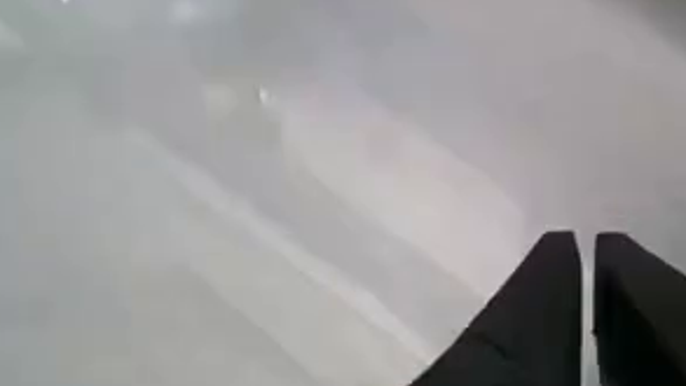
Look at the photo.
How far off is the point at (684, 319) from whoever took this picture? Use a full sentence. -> Seen from the camera, the point at (684, 319) lies at a depth of 0.072 meters.
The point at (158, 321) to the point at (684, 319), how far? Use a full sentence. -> From the point at (158, 321) to the point at (684, 319) it is 0.323 meters.
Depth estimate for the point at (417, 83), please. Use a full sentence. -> The distance between the lens and the point at (417, 83) is 0.326 meters.
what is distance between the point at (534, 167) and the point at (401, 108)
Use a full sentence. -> The direct distance between the point at (534, 167) and the point at (401, 108) works out to 0.063 meters.
